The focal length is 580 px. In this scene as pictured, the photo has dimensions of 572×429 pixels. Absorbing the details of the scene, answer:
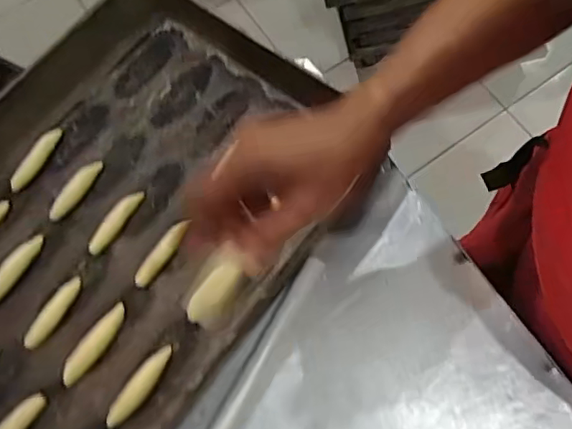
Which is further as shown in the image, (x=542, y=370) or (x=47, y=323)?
(x=47, y=323)

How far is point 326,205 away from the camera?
1.301 ft

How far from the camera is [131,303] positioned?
23.85 inches

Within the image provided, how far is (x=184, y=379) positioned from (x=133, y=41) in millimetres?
390

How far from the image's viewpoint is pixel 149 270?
1.994 feet

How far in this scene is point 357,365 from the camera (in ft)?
1.812

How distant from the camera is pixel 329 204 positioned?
1.304 feet

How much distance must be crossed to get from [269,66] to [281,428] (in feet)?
1.164

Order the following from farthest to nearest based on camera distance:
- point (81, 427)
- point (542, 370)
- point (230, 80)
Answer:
point (230, 80) → point (81, 427) → point (542, 370)

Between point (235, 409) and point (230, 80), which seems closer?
point (235, 409)

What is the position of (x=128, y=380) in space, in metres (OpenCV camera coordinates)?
(-0.143, 0.152, 0.582)

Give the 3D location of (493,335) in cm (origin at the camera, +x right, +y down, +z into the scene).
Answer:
(19.6, 11.4, 53.7)

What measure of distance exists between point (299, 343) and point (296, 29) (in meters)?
1.402

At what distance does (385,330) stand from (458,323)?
0.070 meters

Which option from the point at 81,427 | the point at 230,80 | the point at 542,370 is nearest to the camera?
the point at 542,370

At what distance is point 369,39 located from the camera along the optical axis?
1.462 metres

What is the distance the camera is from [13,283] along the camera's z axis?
62.9cm

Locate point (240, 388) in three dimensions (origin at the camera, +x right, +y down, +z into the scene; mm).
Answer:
(-39, 156, 554)

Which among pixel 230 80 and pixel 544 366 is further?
pixel 230 80

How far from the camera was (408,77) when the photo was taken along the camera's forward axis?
0.405 meters

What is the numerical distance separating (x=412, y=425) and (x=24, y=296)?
0.398 metres

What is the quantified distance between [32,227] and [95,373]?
17.2cm

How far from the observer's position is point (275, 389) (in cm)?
55.1
